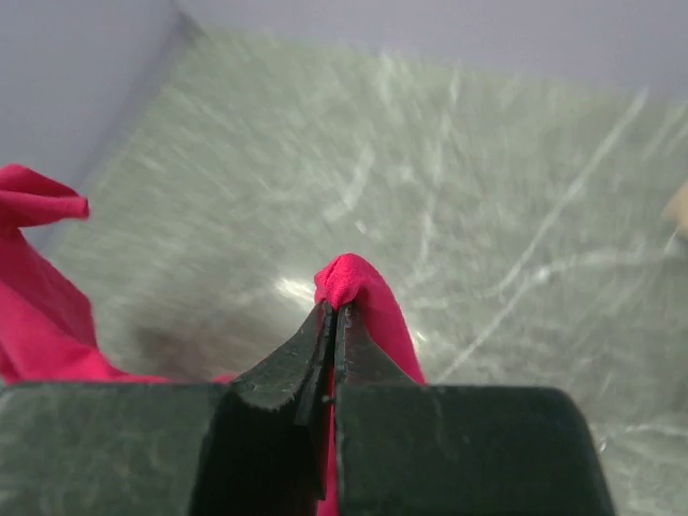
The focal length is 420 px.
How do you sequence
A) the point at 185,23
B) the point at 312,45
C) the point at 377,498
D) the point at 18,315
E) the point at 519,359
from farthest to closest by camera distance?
the point at 185,23 → the point at 312,45 → the point at 519,359 → the point at 18,315 → the point at 377,498

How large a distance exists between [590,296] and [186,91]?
73.5 cm

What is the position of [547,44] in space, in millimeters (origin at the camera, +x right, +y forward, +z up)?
(249, 534, 270)

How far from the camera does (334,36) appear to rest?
69.4 centimetres

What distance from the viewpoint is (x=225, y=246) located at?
2.053 ft

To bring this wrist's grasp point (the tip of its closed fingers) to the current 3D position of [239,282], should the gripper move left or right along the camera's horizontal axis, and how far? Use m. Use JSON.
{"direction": "left", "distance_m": 0.155}

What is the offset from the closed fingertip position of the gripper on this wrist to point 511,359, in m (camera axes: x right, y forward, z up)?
(0.181, 0.319, -0.097)

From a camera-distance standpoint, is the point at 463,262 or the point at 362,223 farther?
the point at 362,223

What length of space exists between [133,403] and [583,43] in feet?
2.050

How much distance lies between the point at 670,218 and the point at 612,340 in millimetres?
159

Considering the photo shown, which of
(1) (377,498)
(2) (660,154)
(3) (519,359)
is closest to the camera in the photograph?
(1) (377,498)

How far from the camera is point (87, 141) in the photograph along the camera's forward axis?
758 mm

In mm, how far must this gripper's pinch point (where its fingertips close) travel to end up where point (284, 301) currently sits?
429

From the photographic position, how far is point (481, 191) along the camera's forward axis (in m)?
0.548

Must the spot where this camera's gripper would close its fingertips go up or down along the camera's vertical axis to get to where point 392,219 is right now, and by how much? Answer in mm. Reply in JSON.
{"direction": "up", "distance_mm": 67}

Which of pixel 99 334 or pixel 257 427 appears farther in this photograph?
pixel 99 334

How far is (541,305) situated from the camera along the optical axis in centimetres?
47.9

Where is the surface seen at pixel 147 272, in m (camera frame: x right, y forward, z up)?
(-0.316, 0.648, -0.025)

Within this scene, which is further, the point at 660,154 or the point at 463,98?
the point at 463,98

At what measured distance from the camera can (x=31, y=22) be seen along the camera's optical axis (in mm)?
636

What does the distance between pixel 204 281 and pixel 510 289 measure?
16.42 inches

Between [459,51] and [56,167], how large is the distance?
0.694m

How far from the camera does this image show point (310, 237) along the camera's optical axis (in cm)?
59.2

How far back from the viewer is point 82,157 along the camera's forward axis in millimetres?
759

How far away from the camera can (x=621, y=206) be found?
49.4 cm

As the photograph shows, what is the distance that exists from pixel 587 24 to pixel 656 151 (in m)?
0.172

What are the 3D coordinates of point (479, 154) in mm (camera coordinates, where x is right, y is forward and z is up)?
(171, 568, 137)
